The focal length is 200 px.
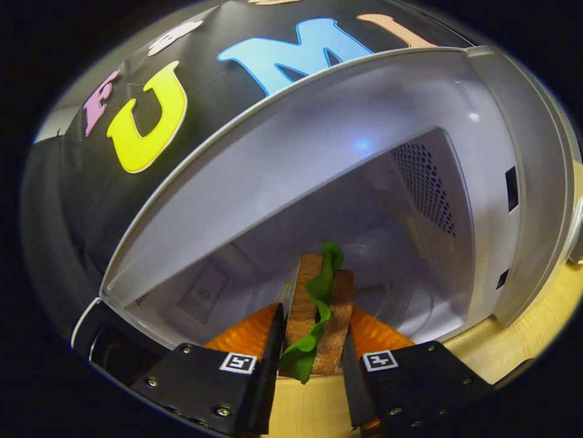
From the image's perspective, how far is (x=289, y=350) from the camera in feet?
0.282

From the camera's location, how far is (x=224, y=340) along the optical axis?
8.2cm

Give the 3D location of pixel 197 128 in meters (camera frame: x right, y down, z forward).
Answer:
(-0.204, -0.217, 0.341)

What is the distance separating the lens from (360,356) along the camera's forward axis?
65 mm

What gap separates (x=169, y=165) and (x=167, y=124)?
112mm

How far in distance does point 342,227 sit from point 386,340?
21.1 cm

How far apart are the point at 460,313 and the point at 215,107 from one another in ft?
1.704

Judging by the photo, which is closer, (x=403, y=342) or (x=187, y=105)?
(x=403, y=342)

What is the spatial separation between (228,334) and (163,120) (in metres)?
0.488

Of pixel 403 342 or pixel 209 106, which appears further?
pixel 209 106

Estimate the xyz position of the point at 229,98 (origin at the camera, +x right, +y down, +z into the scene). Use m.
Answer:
(-0.136, -0.286, 0.321)

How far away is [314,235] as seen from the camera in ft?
0.935

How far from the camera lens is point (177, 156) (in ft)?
1.178

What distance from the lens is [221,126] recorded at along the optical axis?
34.0 centimetres

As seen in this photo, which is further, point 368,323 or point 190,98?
point 190,98

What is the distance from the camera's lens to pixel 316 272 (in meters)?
0.124

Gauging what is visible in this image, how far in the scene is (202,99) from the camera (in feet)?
1.055
